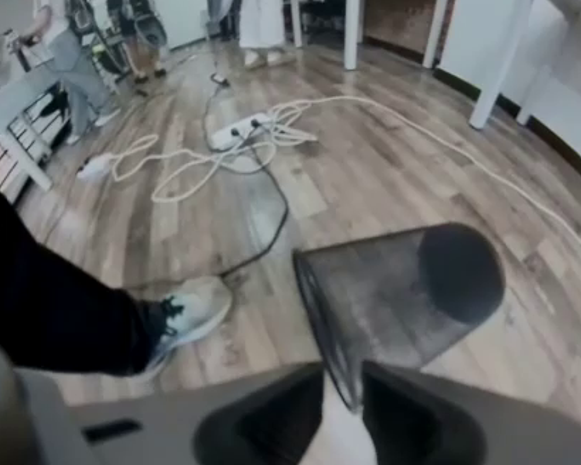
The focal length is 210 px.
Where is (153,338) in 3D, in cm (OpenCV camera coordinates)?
(-25.6, 18.0, 34.1)

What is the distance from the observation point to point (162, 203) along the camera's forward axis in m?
0.68

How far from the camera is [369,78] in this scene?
1122 millimetres

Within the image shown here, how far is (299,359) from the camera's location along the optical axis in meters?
0.35

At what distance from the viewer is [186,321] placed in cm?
37.3

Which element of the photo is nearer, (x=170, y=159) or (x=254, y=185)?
(x=254, y=185)

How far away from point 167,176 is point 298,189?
0.51m

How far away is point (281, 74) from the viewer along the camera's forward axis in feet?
4.30

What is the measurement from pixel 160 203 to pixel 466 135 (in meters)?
1.21

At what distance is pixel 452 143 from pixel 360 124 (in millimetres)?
376

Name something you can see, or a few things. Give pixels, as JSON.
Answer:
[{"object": "wastebasket", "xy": [400, 294]}]

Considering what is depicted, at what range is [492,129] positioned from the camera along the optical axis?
71.2 centimetres

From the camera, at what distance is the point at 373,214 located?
0.51 m

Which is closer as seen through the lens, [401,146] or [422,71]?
[401,146]

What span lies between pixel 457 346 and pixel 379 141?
69.2 cm

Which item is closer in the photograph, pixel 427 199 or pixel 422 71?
pixel 427 199

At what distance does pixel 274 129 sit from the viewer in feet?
2.65

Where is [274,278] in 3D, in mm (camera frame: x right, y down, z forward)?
(-37, 98, 455)
